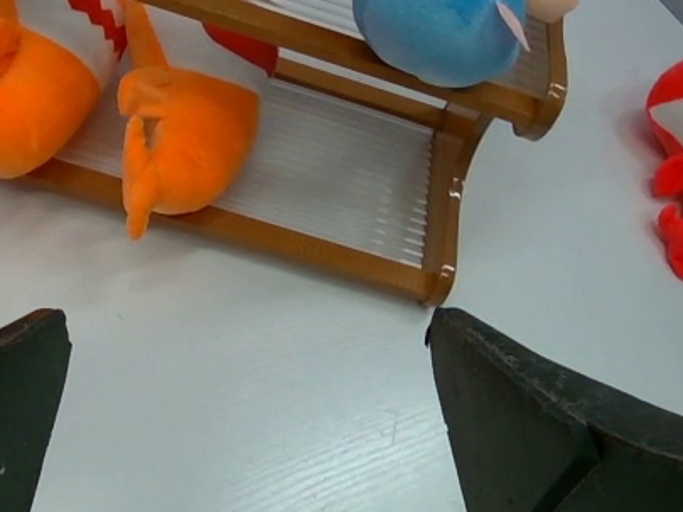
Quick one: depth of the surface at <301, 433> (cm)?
39.9
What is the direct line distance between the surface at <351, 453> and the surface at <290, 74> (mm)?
310
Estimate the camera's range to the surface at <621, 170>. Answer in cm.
62.3
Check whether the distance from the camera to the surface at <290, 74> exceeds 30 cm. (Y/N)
Y
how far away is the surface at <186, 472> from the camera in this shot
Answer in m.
0.366
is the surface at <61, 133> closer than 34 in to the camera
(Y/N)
Y
